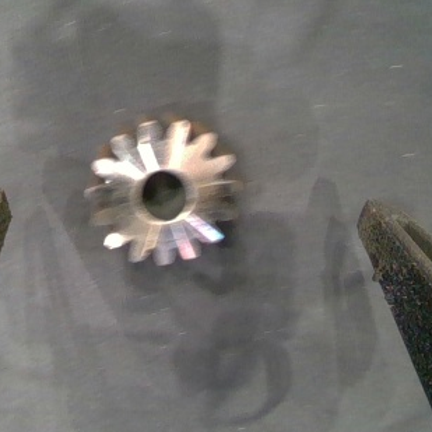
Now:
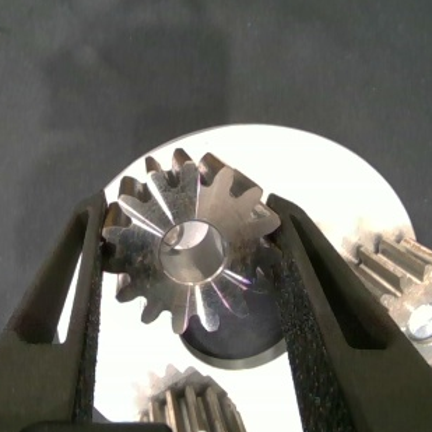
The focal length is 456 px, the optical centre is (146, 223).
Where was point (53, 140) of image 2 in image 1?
out of view
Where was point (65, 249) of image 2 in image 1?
on the gripper
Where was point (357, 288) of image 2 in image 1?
on the gripper
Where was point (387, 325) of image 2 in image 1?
on the gripper
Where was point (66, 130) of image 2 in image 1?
out of view
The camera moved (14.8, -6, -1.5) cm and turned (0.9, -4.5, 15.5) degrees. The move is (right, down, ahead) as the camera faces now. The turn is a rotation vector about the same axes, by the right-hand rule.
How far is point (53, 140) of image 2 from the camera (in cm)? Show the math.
Match in image 1: out of view, so can't triangulate
Depth by eye ≈ 15.4 cm
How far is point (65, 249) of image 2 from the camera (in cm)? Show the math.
Match in image 1: it moves with the camera, so can't triangulate
Depth by eye ≈ 10.0 cm
